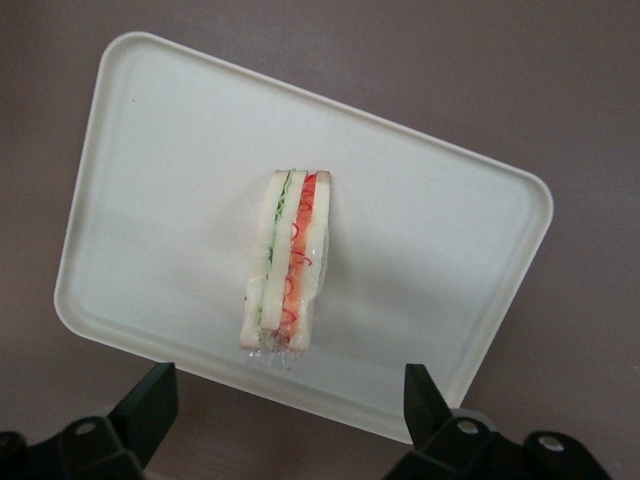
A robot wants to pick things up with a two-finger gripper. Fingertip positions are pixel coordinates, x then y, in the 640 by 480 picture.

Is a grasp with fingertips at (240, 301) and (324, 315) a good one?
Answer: Yes

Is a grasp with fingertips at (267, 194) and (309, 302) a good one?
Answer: No

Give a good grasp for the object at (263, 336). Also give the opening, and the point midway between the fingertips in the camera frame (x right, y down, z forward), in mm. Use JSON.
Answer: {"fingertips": [[240, 249], [336, 262]], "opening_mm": 73, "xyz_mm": [-26, 8, 293]}

